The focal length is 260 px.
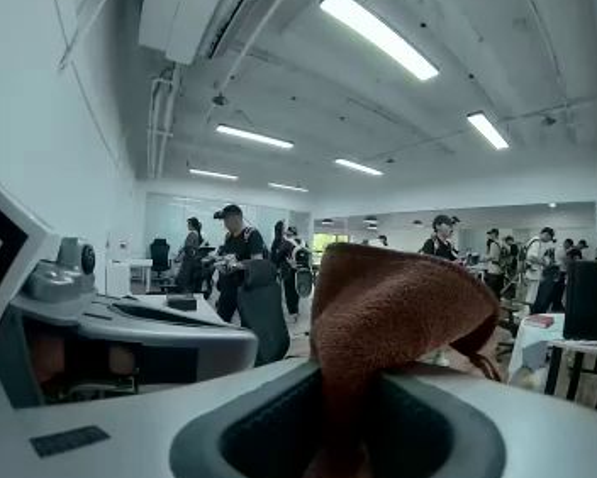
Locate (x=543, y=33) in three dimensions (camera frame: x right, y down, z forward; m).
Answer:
(1.878, -1.669, 1.092)

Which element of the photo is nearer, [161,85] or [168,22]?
[168,22]

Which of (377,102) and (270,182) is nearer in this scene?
(377,102)

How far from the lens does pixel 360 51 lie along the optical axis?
246.6 cm

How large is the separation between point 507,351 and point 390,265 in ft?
11.861

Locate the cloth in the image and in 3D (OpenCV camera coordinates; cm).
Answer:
[377, 322], at (2.8, 3.1, 8.9)

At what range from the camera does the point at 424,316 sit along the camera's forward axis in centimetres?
8.9

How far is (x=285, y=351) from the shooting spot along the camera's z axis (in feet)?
5.638

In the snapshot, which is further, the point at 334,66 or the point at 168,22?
the point at 334,66

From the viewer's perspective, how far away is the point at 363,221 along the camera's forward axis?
5898 millimetres

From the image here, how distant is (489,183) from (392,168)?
2277 millimetres

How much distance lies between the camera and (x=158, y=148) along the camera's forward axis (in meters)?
4.470

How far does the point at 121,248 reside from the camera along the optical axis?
3229 mm

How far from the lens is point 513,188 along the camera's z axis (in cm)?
368.3

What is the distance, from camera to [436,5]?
4.791 ft

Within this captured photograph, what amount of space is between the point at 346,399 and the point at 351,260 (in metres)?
0.056

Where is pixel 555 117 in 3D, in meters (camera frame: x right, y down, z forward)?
(3.226, -1.562, 2.064)

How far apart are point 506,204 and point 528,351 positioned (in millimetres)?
3746
